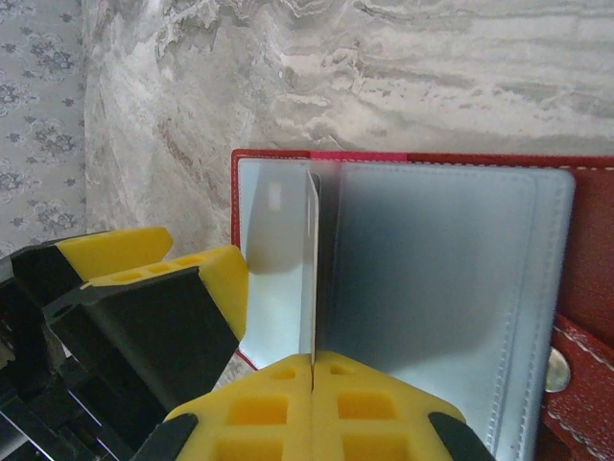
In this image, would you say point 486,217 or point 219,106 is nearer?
point 486,217

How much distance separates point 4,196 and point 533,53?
629 mm

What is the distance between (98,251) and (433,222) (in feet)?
0.653

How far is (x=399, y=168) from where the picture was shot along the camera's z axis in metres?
0.109

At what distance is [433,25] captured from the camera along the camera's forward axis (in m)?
0.105

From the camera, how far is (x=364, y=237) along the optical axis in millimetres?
120

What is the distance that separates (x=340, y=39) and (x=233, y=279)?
3.91 inches

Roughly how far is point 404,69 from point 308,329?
3.86 inches

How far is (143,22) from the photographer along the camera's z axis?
0.979ft

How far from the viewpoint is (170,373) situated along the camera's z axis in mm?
128

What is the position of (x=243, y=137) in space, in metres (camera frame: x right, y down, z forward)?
(-0.032, -0.046, 0.187)

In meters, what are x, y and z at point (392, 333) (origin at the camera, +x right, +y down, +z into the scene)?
(0.026, 0.031, 0.113)

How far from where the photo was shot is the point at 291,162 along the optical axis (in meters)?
0.152

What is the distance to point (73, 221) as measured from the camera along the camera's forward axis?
563mm

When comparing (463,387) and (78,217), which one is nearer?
(463,387)

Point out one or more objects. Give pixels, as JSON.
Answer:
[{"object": "clear pocket", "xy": [432, 288]}, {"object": "silvery card", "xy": [312, 269]}]

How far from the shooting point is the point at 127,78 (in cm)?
34.1
